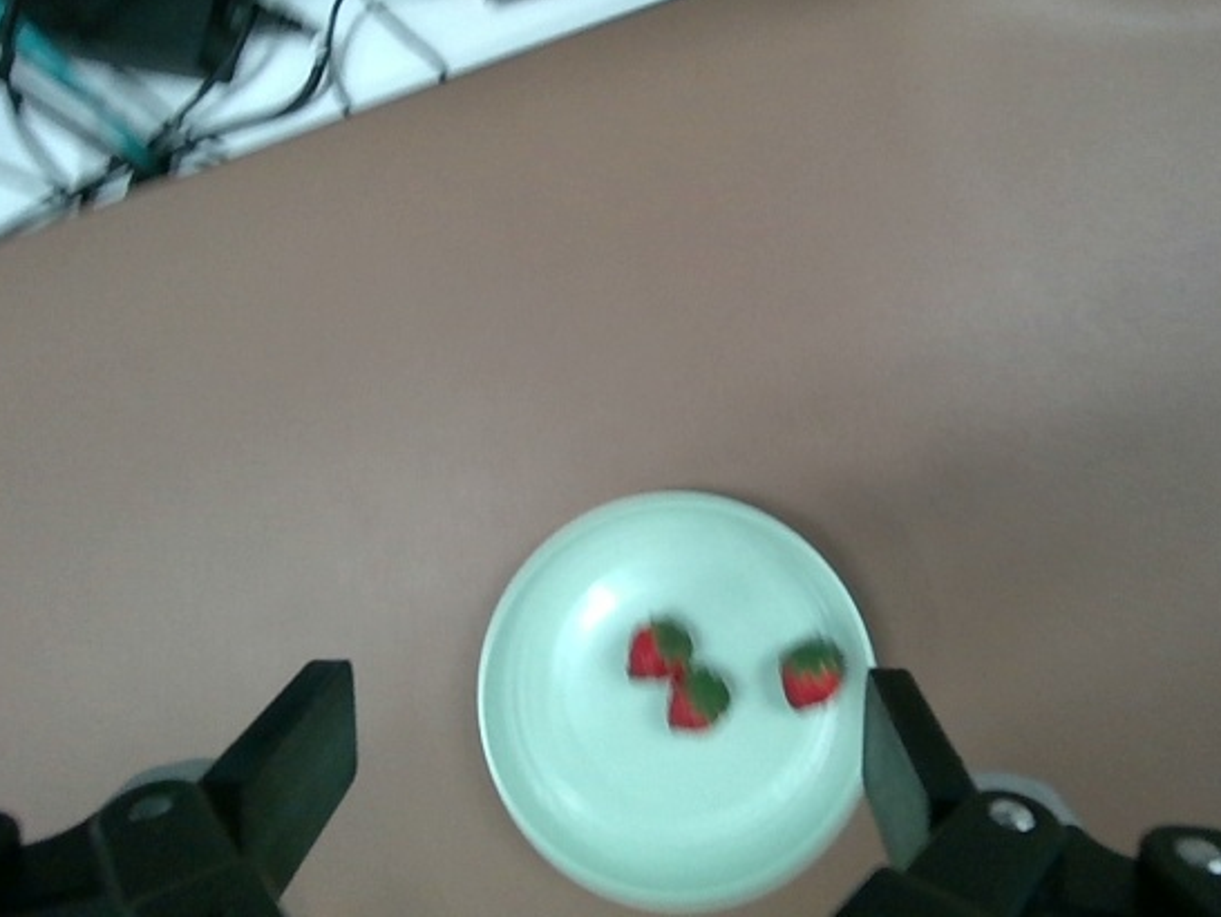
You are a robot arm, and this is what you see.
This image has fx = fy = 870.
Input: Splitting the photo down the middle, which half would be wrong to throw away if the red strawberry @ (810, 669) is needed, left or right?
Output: right
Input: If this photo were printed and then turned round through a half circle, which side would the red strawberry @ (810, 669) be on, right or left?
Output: left
